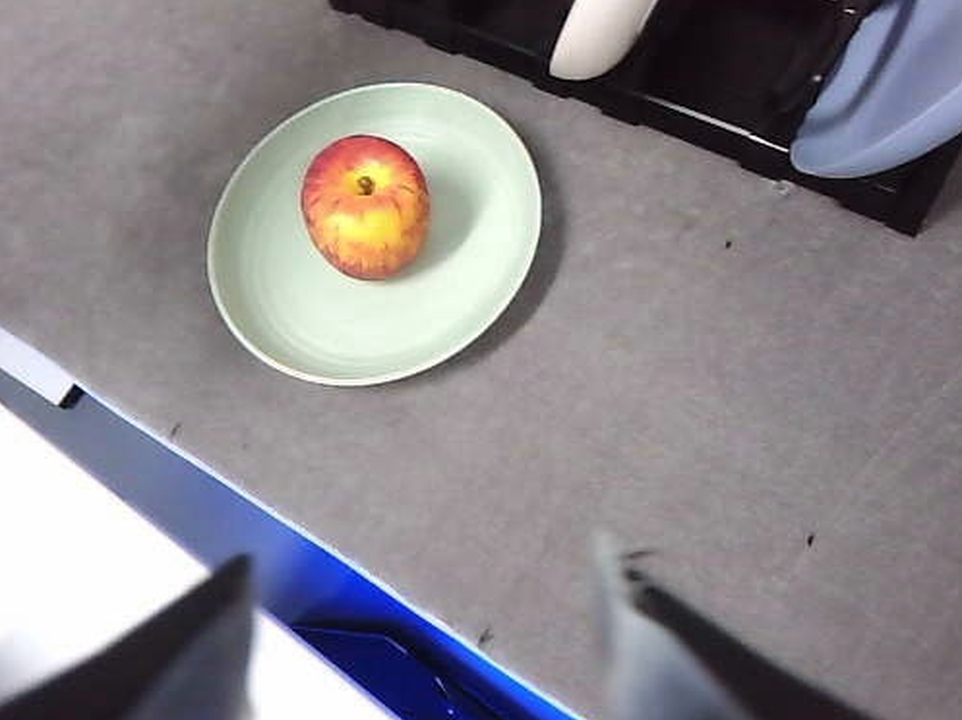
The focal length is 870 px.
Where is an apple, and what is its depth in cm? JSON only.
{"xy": [366, 190], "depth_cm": 46.3}
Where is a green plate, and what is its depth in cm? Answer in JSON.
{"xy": [324, 326], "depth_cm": 50.5}
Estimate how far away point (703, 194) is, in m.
0.490
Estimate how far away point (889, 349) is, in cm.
43.8
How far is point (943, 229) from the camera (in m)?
0.454
